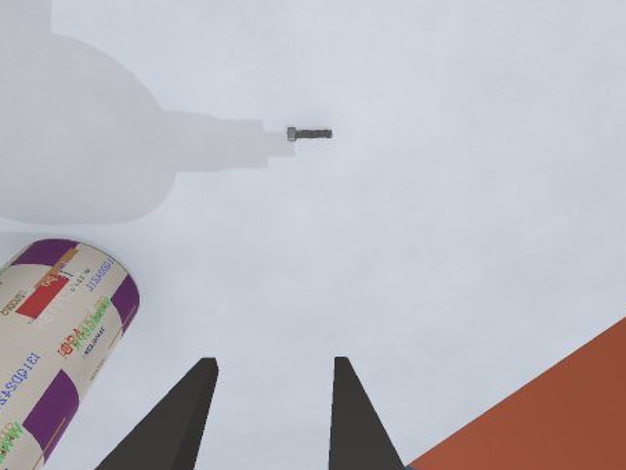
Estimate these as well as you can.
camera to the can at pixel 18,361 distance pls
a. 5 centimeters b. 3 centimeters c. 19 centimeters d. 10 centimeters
c. 19 centimeters
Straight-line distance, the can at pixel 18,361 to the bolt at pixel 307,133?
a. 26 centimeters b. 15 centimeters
b. 15 centimeters
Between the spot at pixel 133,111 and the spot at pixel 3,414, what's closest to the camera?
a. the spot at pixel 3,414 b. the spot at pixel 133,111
a. the spot at pixel 3,414
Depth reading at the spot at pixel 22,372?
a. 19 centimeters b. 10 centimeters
a. 19 centimeters
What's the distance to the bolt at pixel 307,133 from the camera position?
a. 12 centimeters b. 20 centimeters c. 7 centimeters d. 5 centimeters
b. 20 centimeters
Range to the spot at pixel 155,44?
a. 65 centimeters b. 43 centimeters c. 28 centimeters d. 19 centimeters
d. 19 centimeters
